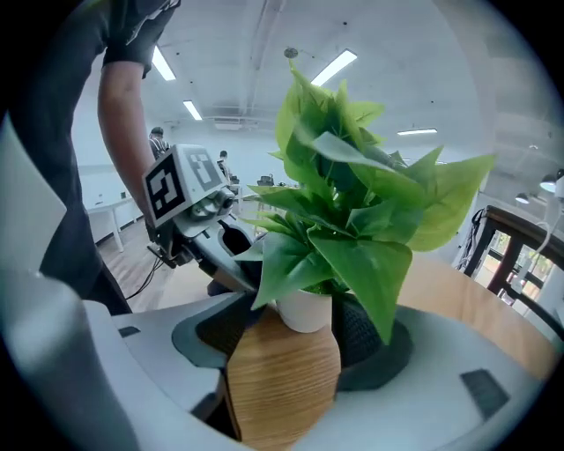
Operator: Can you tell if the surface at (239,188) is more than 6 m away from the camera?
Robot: No.
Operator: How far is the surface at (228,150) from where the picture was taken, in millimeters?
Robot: Around 4294 mm.
